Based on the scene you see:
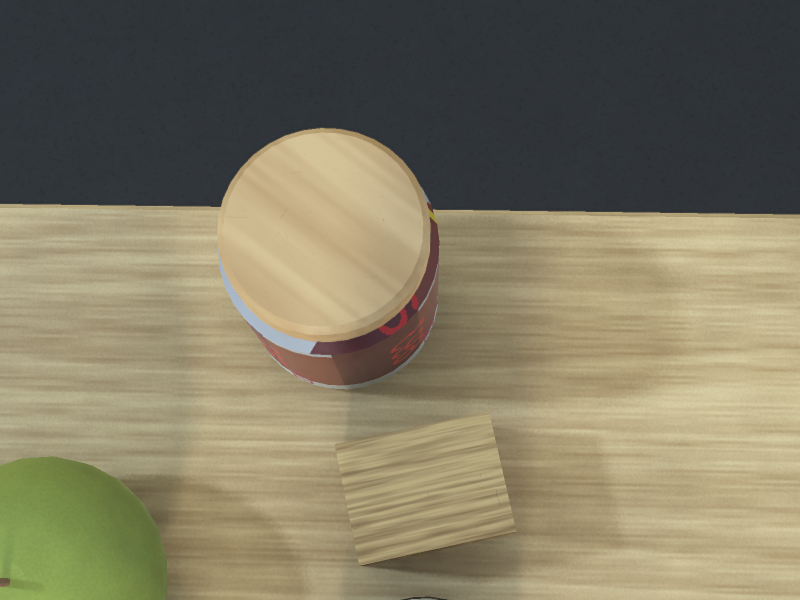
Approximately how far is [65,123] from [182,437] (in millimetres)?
723

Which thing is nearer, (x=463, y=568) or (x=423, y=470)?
(x=423, y=470)

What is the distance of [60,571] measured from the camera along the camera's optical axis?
0.374m

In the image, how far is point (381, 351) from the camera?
0.393 metres

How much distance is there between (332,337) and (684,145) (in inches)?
31.11

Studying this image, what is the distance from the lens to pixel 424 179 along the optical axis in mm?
1097

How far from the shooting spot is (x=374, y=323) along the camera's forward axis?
36.2 centimetres

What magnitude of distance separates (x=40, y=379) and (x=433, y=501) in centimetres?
14.9

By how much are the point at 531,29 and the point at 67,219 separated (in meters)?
0.723

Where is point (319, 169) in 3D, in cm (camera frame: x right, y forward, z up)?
(-2.2, 36.7, 3.6)

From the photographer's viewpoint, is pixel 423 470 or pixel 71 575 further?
pixel 423 470

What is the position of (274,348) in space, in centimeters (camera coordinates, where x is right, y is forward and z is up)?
(-3.8, 39.6, -1.5)

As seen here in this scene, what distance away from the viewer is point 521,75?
111.4 cm

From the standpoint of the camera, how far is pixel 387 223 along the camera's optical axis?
363mm

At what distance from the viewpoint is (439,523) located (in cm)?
39.9

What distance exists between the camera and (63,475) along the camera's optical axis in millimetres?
394

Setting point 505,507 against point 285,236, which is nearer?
point 285,236

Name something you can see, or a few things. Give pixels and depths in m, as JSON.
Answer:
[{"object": "jar", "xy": [331, 256], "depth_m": 0.362}]
